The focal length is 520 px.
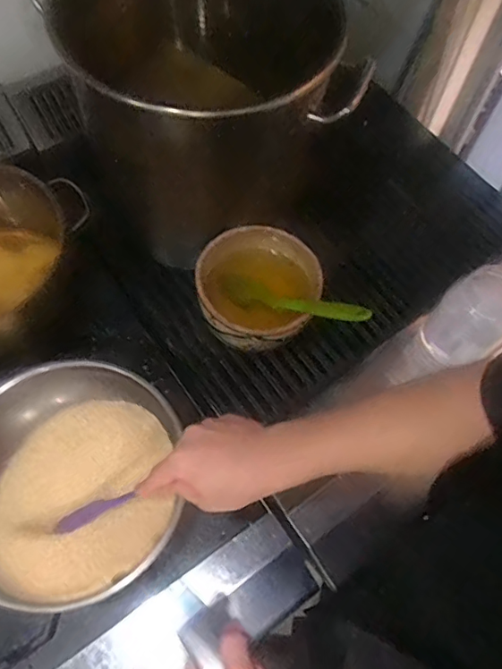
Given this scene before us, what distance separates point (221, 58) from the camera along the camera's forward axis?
0.669 m

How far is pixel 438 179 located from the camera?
0.812 m

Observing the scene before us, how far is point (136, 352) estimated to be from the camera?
0.713m

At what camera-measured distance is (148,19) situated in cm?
63.0

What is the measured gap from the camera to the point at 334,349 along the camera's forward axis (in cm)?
70.9

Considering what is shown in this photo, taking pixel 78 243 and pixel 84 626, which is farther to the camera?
pixel 78 243

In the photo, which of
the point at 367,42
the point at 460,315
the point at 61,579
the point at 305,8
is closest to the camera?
the point at 61,579

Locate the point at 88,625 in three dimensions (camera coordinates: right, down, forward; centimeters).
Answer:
(-17.9, 32.0, 56.9)

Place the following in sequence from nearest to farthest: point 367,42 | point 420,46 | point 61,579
point 61,579
point 420,46
point 367,42

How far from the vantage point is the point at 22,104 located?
74.2 cm

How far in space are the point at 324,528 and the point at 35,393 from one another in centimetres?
37.7

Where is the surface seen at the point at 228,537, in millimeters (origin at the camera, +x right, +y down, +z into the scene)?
(-26, 238, 610)

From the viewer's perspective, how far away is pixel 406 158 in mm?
803

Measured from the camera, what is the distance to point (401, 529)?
0.586 meters

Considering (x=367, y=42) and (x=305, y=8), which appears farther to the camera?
(x=367, y=42)

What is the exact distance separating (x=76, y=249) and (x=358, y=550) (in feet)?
1.716

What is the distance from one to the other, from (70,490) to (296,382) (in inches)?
12.12

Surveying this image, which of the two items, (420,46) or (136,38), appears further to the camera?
(420,46)

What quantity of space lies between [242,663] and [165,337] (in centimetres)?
40.0

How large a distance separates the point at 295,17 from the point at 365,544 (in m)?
0.632

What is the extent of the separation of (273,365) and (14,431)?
0.326 metres

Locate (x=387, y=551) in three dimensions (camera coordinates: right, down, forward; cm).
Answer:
(15.4, 24.5, 58.8)

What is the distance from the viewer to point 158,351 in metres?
0.708
